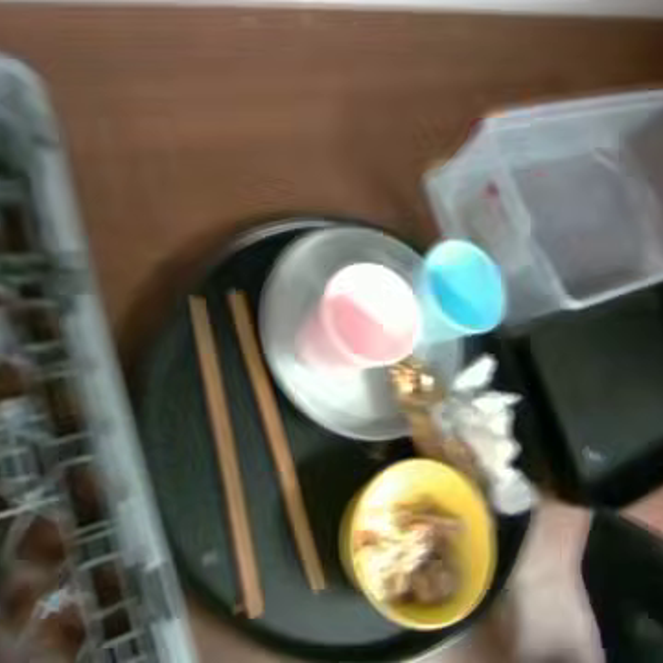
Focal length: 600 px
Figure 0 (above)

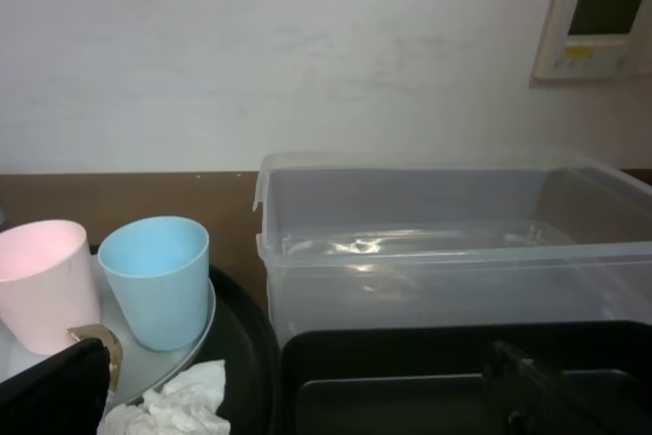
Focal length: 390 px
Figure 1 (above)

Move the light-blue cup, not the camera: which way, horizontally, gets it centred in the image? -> Right.
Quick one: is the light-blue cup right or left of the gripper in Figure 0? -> Right.
